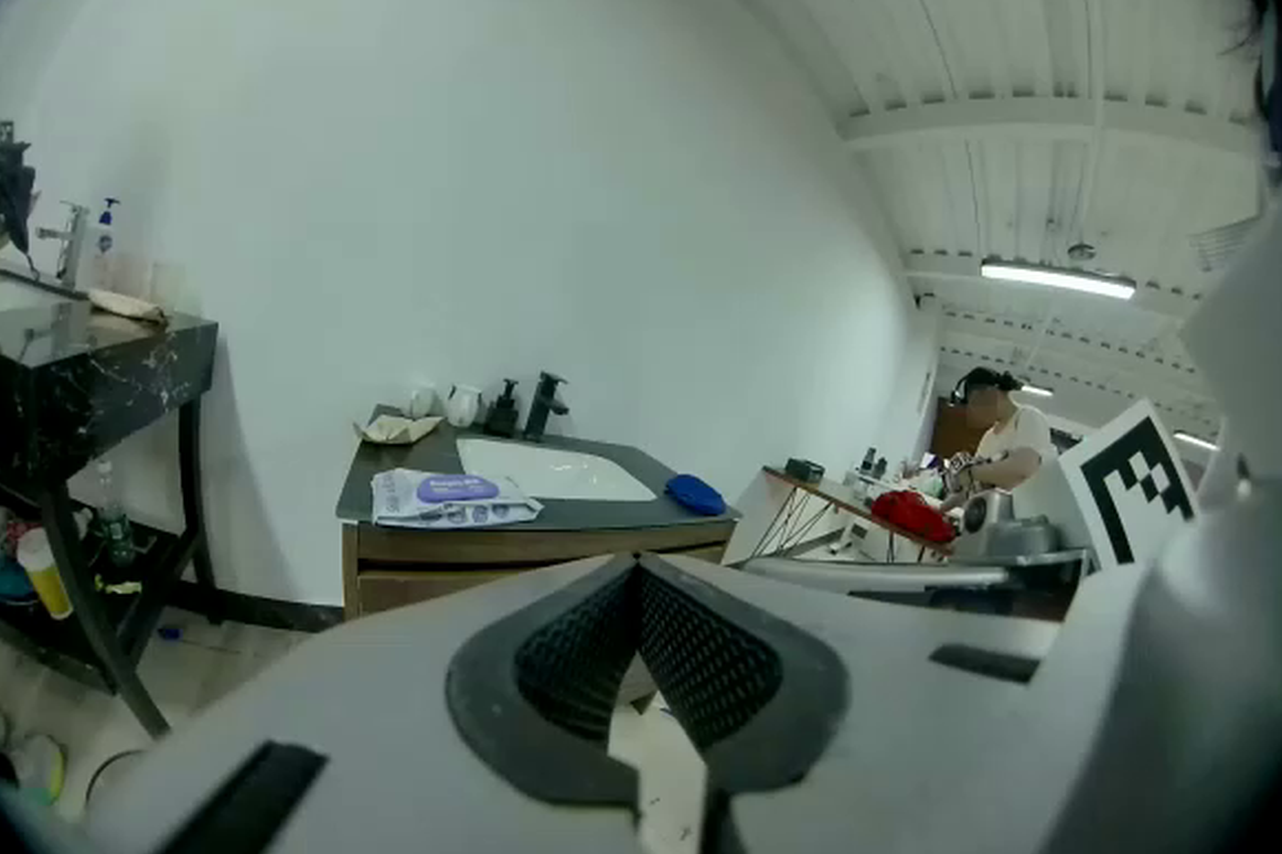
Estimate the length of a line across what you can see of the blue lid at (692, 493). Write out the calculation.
Actual size ≈ 13.8 cm
Opposite edges: (672, 479), (721, 513)
Size in pixels = √((721 - 672)² + (513 - 479)²) = 60 px
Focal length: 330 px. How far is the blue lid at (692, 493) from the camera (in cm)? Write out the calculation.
Distance = focal length × actual size / size in pixels = 330 × 13.8 / 60 = 75.9 cm
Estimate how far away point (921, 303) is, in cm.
318.9
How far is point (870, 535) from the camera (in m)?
2.76
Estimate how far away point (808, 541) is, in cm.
239.6
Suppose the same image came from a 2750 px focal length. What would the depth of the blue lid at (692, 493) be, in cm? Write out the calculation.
Distance = focal length × actual size / size in pixels = 2750 × 13.8 / 60 = 632.5 cm
